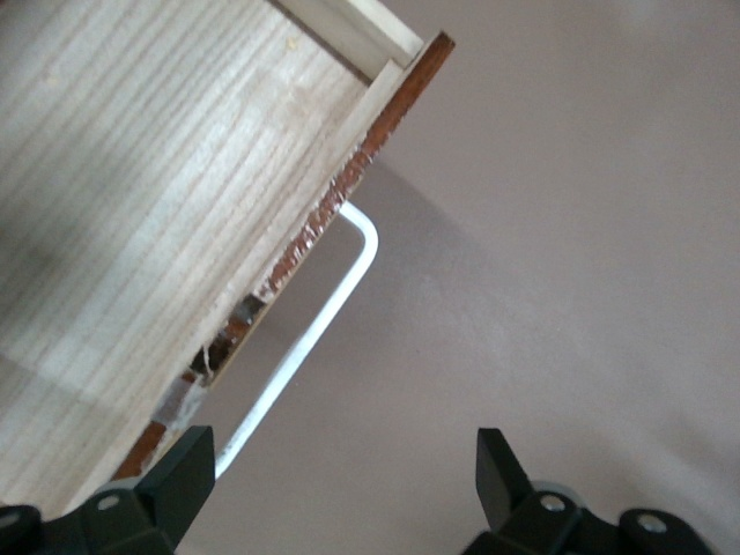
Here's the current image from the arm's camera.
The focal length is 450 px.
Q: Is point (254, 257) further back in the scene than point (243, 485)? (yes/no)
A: no
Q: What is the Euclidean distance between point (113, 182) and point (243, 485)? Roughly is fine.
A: 10 inches
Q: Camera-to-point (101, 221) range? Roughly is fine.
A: 9 inches
